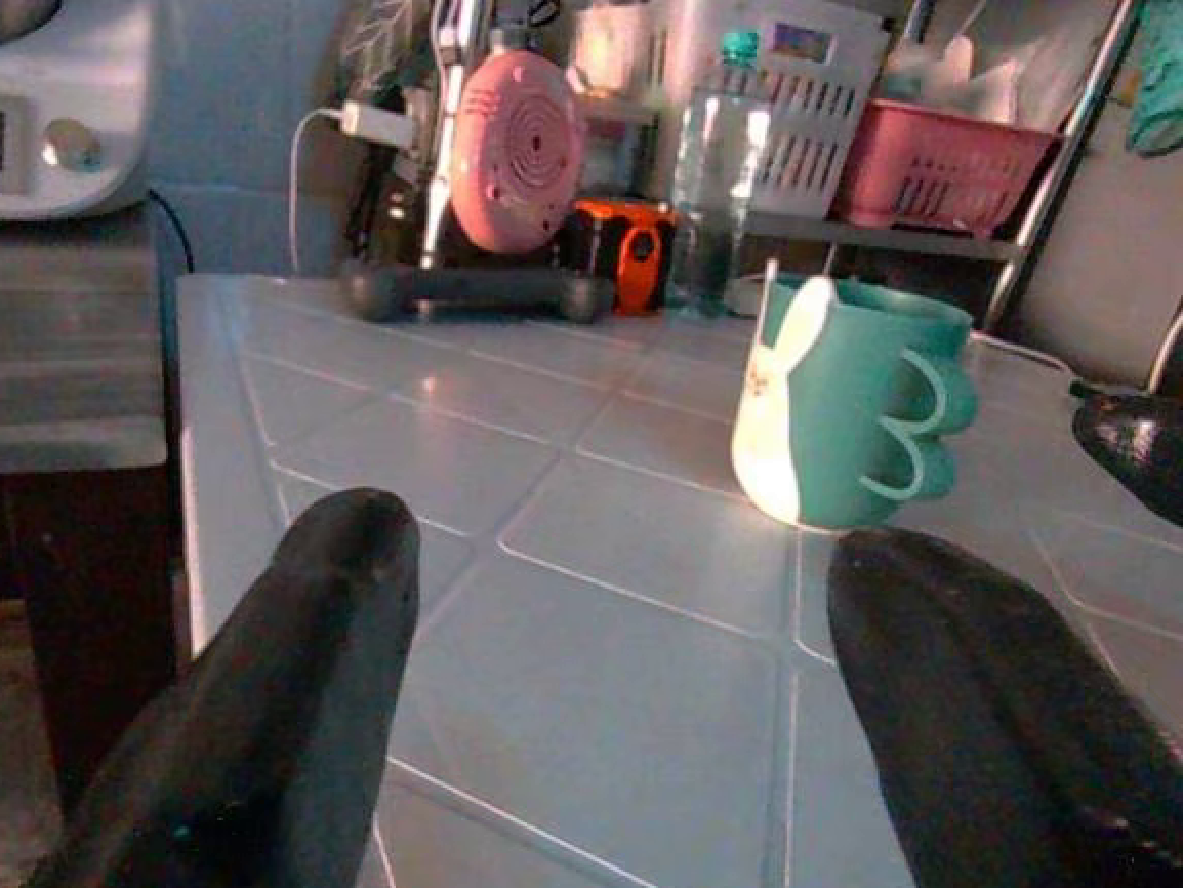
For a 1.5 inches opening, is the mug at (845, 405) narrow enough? nope
